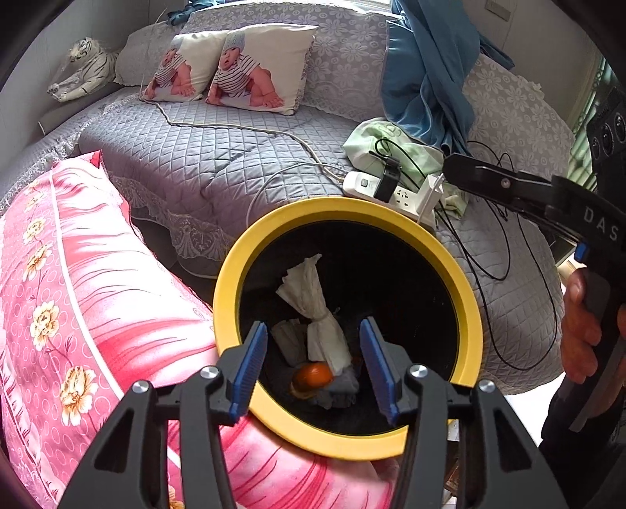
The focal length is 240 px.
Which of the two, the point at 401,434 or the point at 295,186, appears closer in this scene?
the point at 401,434

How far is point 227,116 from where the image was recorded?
0.621 m

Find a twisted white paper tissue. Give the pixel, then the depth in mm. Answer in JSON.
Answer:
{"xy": [313, 305], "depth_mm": 326}

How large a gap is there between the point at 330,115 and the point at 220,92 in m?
0.420

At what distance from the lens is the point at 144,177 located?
0.474 m

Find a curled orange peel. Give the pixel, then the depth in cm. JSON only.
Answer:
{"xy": [313, 376], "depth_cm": 29.7}

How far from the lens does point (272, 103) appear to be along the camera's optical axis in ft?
2.184

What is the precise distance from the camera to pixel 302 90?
26.72 inches

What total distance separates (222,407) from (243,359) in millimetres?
25

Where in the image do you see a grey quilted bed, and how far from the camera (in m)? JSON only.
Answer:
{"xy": [204, 165], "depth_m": 0.454}

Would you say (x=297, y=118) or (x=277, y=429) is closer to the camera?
(x=277, y=429)

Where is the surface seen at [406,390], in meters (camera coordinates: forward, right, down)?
(0.071, 0.032, 0.043)

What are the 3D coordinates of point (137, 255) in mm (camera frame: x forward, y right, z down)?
(226, -204, -13)

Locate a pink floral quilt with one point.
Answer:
(98,298)

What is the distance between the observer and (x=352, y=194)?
1.410ft

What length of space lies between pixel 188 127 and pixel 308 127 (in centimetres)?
36.6

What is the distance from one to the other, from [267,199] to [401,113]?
0.498 meters

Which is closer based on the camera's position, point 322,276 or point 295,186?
point 322,276

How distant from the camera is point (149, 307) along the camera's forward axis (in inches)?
6.98

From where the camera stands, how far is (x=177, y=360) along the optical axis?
149mm

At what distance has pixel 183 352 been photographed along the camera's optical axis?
16.0cm
